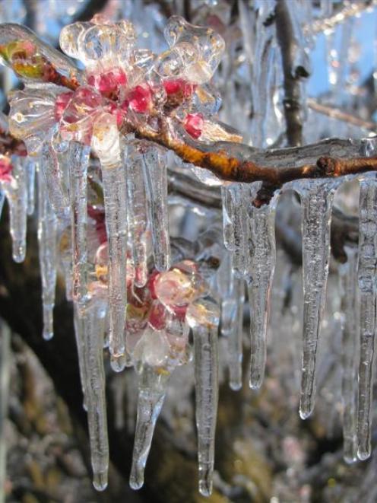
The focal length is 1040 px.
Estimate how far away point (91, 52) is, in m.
0.341
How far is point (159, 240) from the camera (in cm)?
36.6
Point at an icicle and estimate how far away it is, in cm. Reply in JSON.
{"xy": [315, 278], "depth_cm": 36.9}
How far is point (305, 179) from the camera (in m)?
0.343
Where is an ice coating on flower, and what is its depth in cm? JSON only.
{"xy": [98, 42], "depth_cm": 34.0}
